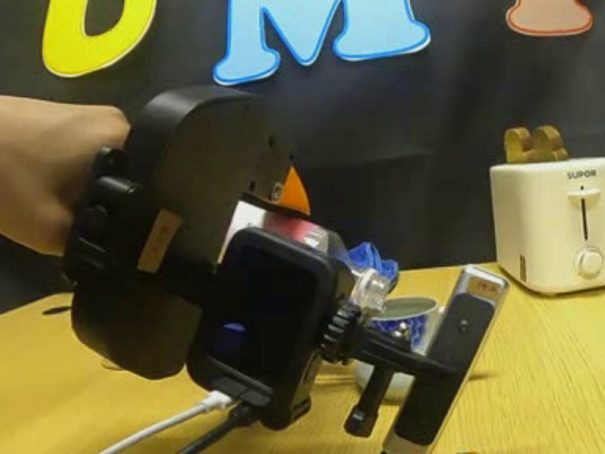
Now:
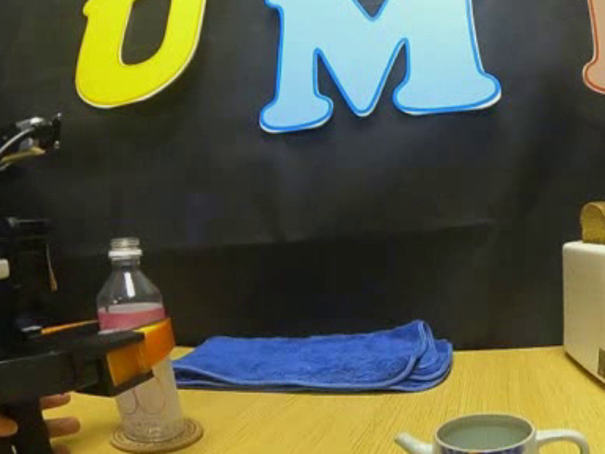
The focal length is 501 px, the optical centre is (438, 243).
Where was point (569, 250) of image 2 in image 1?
[495, 172]
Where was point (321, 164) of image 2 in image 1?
[271, 109]
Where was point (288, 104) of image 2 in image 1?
[238, 59]
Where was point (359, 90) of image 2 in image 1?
[302, 42]
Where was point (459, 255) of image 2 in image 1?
[398, 184]
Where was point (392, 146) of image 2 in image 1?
[334, 90]
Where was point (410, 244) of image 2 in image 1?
[354, 176]
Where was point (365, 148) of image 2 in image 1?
[310, 93]
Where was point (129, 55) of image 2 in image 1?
[91, 28]
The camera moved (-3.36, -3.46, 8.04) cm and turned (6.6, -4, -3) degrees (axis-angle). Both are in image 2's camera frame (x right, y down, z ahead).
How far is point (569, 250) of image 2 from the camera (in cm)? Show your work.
Match in image 1: (495, 172)
Lens distortion: too large to triangulate
Depth by eye: about 60.3 cm
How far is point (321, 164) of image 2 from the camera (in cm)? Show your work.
Match in image 1: (271, 109)
Lens distortion: too large to triangulate
Depth by eye: about 68.4 cm
